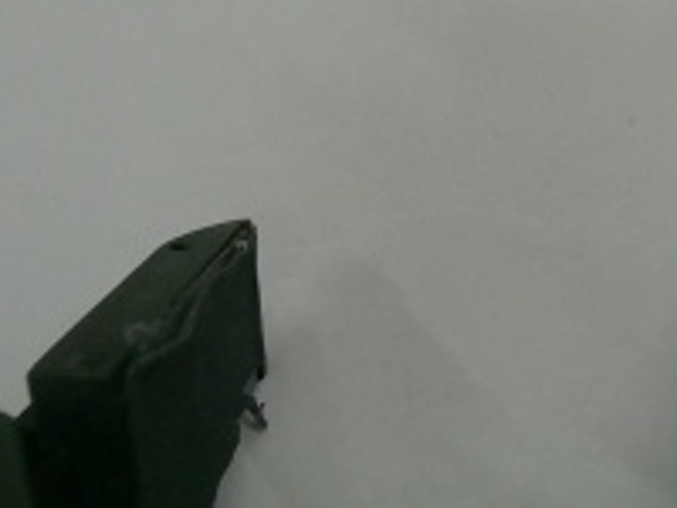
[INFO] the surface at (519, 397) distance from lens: 10 cm
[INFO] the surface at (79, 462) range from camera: 7 cm
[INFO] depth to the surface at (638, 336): 10 cm
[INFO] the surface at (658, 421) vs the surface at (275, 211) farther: The surface at (275, 211)
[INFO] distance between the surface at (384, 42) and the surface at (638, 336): 7 cm
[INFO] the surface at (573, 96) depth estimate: 13 cm
